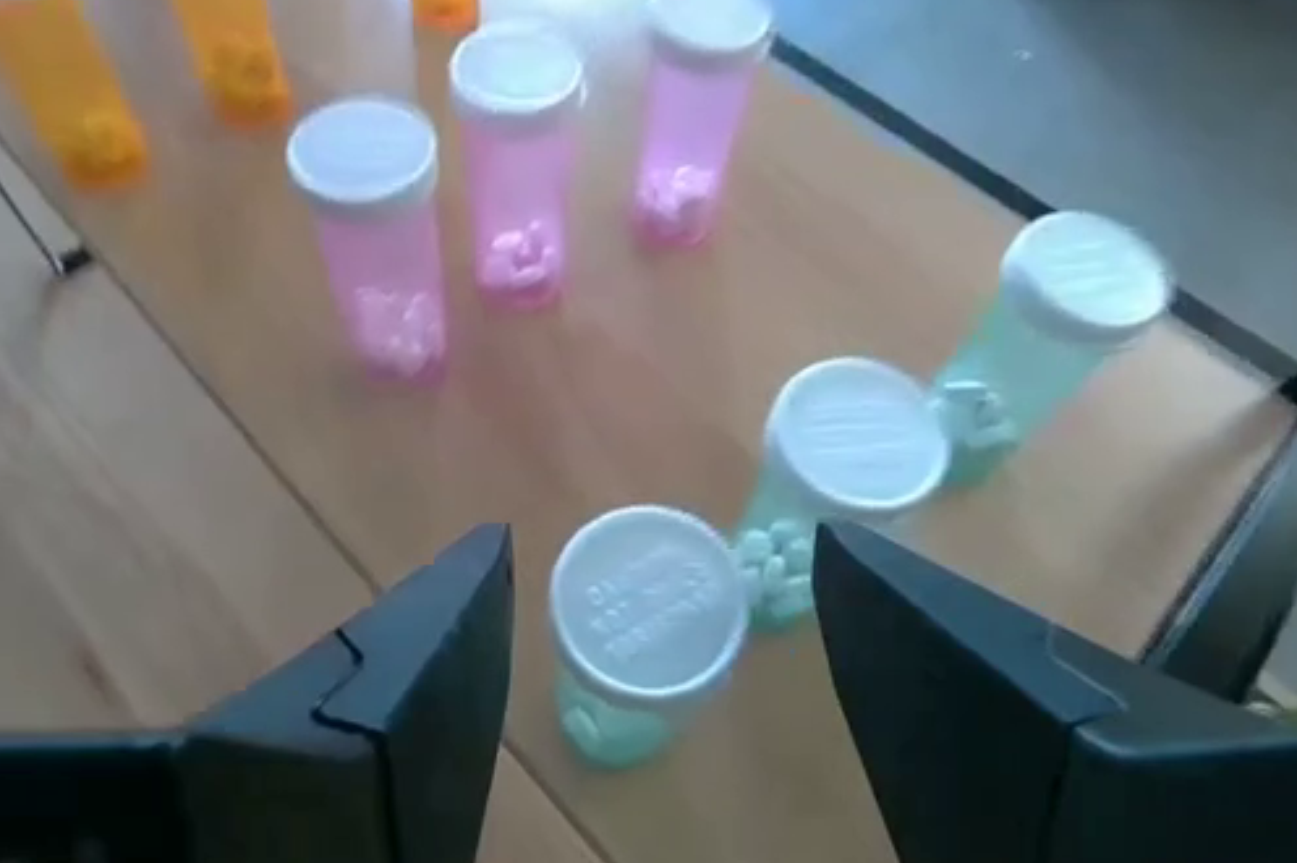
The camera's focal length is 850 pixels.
Suppose the orange bottle at 228,71 and the white cap at 1083,273 trade spots. Would the orange bottle at 228,71 then be the one farther right in the image?

Yes.

Under the convention that brightness falls off with distance from the lens in a depth image, which object shows up more dimly, the white cap at 1083,273 or the orange bottle at 228,71?

The orange bottle.

If a loop walks image rows from top to bottom, which of the white cap at 1083,273 or the orange bottle at 228,71 does it hit last?

The white cap.

If you sort the white cap at 1083,273 and the pink bottle at 362,145 by negative x ascending, which is at index 0, the pink bottle at 362,145 or the white cap at 1083,273?

The white cap.

The pink bottle at 362,145 would fall on which page of a book spread, right or left, if the image is printed as-is?

Left.

